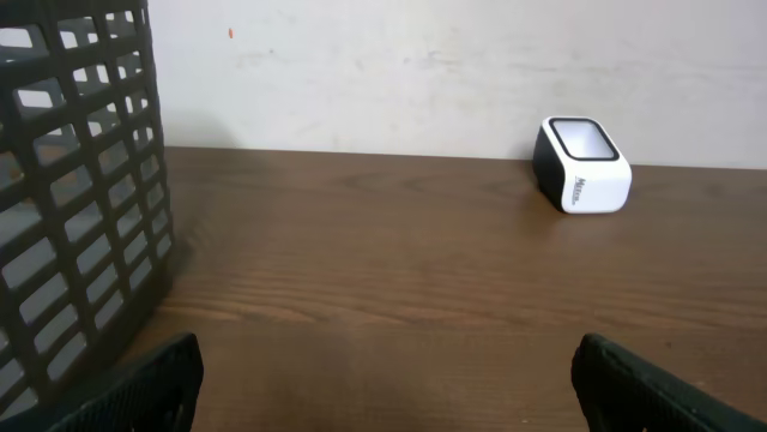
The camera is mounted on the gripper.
Operator: How far must I push the gripper forward so the fingertips line up with the grey slatted basket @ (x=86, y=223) in centimetres? No need to be exact.
Robot: 12
Operator: State whether the grey slatted basket appears left or right of the gripper.
Robot: left
